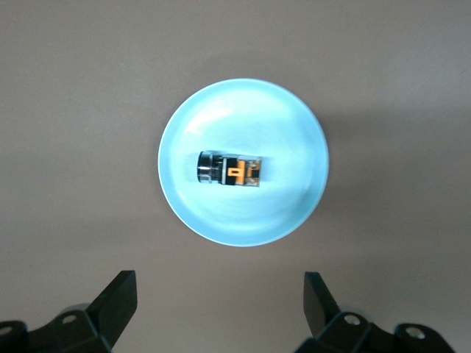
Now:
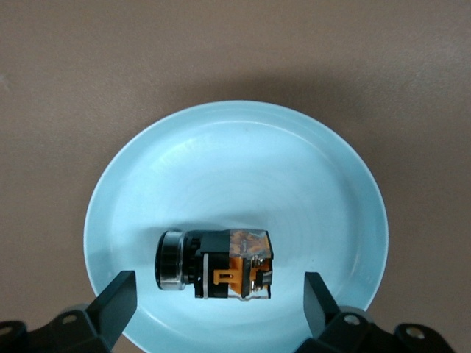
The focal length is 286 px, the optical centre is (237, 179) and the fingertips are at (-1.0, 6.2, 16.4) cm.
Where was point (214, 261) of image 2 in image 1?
[229, 163]
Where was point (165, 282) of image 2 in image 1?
[202, 176]
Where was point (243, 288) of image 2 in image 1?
[244, 179]
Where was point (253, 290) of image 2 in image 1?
[249, 181]
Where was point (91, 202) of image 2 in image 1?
[163, 134]
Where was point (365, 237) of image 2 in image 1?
[316, 162]
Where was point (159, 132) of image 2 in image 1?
[202, 95]
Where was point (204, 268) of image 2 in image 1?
[223, 166]
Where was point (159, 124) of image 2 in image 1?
[203, 90]
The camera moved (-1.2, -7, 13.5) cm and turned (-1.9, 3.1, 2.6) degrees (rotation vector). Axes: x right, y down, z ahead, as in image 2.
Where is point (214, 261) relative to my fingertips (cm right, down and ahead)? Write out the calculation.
In image 1: (229, 163)
Lens distortion: small
Corrected for the turn = (229, 163) rotated by (1.9, -3.1, -2.6) degrees = (213, 154)
Parallax in y = 154 - 261 = -107 px
Pixels from centre = 154 - 179 = -25 px
Depth = (focal length * move down - pixels from centre * move ahead) / parallax = (286 * (-7) - (-25) * 13.5) / (-107) = (-2002 - (-337.5)) / (-107) = -1664.5 / (-107) = 15.6 cm
Right of the camera = (x - centre x) * depth / focal length = (214 - 237) * 15.6 / 286 = -1.3 cm
Down from the camera = (y - centre y) * depth / focal length = (261 - 179) * 15.6 / 286 = 4.5 cm
Offset = (right, down, depth) - fingertips = (-1.3, 4.5, 15.6) - (-1.0, 6.2, 16.4) = (-0.3, -1.7, -0.8) cm
Between the fingers? no
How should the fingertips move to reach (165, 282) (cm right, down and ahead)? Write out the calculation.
In image 1: (202, 176)
Lens distortion: small
Corrected for the turn = (202, 176) rotated by (1.9, -3.1, -2.6) degrees = (186, 168)
Parallax in y = 168 - 282 = -114 px
Pixels from centre = 168 - 179 = -11 px
Depth = (focal length * move down - pixels from centre * move ahead) / parallax = (286 * (-7) - (-11) * 13.5) / (-114) = (-2002 - (-148.5)) / (-114) = -1853.5 / (-114) = 16.3 cm
Right of the camera = (x - centre x) * depth / focal length = (165 - 237) * 16.3 / 286 = -4.1 cm
Down from the camera = (y - centre y) * depth / focal length = (282 - 179) * 16.3 / 286 = 5.9 cm
Offset = (right, down, depth) - fingertips = (-4.1, 5.9, 16.3) - (-1.0, 6.2, 16.4) = (-3.1, -0.3, -0.1) cm
Between the fingers? maybe
